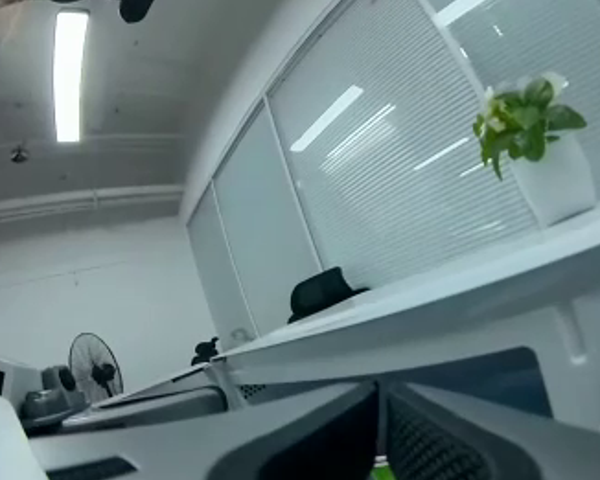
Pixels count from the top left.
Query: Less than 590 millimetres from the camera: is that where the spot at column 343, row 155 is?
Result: No
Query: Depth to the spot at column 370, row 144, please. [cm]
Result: 115.0 centimetres from the camera.
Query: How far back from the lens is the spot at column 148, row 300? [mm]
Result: About 3043 millimetres.
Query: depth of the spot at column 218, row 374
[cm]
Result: It's about 28.0 centimetres away.
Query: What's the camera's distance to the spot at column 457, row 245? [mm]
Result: Approximately 889 millimetres.
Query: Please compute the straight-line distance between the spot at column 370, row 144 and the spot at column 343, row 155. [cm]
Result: It comes to 17.0 centimetres.
